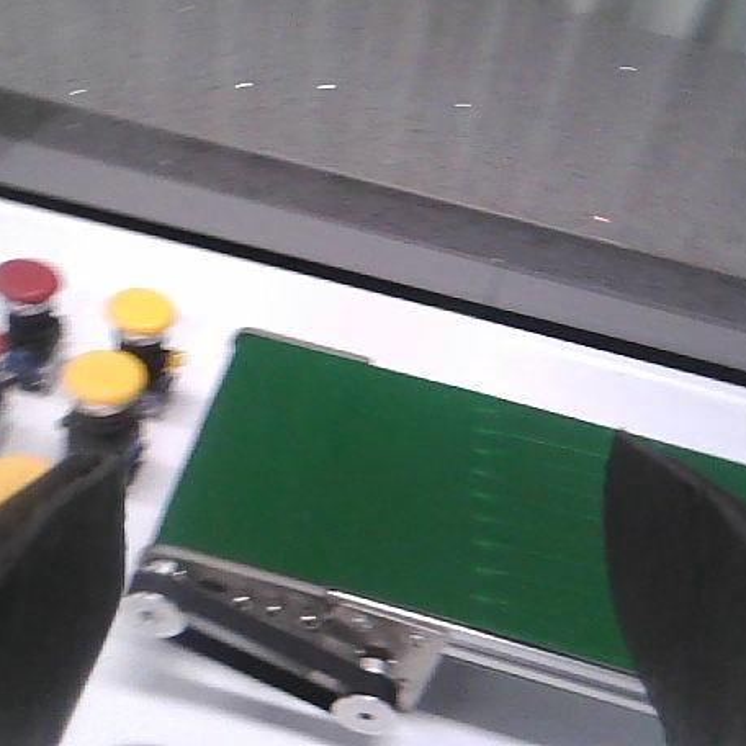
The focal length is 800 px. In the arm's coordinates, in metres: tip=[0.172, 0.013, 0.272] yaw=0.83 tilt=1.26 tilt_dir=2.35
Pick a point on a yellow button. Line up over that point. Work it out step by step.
Yellow button: at (2, 476)
Going straight down, the gripper lands: below the picture
Error right in the picture ~ -0.120 m
Error up in the picture ~ 0.157 m
Picture right, in the arm's axes = (cos(yaw), sin(yaw)) = (cos(0.83), sin(0.83)) = (0.675, 0.738)
Picture up, in the arm's axes = (-sin(yaw), cos(yaw)) = (-0.738, 0.675)
Move = error right * picture right + error up * picture up = -0.120 * (0.675, 0.738) + 0.157 * (-0.738, 0.675) = (-0.197, 0.017) m
New position = tip + move = (0.172, 0.013) + (-0.197, 0.017) = (-0.025, 0.030) m
Length of the move = sqrt((-0.197)**2 + 0.017**2) = 0.198 m
Lined up already (within 0.02 m)? 0.198 >= 0.02, so no
